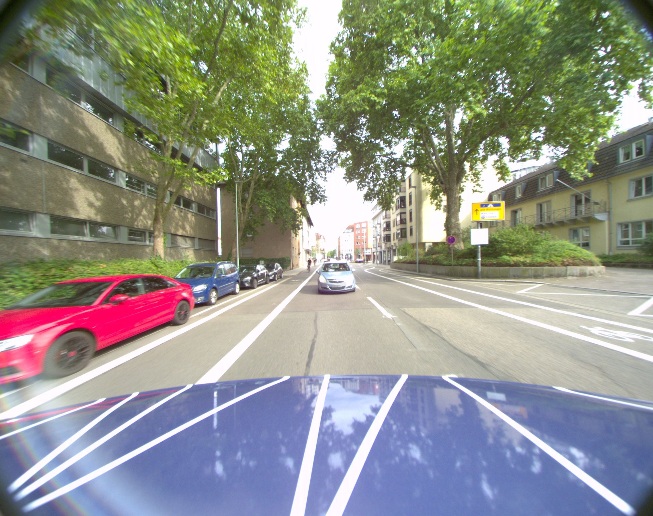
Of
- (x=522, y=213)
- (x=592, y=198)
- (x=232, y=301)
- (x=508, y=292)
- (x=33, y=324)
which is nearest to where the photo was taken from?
(x=33, y=324)

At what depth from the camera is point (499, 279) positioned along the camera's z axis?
1440 cm

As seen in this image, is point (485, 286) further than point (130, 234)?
No

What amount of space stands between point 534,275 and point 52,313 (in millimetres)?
19506

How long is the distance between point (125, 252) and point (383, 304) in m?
17.5

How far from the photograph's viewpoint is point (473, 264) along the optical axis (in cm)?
1581

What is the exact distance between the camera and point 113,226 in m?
15.0

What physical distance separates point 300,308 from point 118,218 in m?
15.3

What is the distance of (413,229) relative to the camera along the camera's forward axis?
34930 millimetres

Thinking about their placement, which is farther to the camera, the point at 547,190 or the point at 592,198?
the point at 547,190

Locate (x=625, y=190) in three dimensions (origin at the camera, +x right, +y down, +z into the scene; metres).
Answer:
(23.41, -5.49, 18.04)

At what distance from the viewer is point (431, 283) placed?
1552 centimetres

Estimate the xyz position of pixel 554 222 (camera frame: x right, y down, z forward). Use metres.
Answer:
(22.26, -3.75, 22.56)

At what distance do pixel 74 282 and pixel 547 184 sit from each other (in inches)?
1466

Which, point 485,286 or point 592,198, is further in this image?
point 592,198

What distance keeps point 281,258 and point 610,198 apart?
30922mm

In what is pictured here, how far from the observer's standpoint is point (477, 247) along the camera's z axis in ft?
54.9

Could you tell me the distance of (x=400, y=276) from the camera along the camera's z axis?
2084 centimetres

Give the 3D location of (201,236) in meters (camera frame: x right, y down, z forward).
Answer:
(-13.69, -2.55, 24.88)

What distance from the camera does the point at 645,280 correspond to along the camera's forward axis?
11560 mm

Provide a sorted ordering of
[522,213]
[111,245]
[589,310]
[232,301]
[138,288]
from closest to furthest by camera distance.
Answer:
[138,288]
[589,310]
[232,301]
[111,245]
[522,213]

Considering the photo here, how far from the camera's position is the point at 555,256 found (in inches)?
526

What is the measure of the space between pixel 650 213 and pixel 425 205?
1944 cm
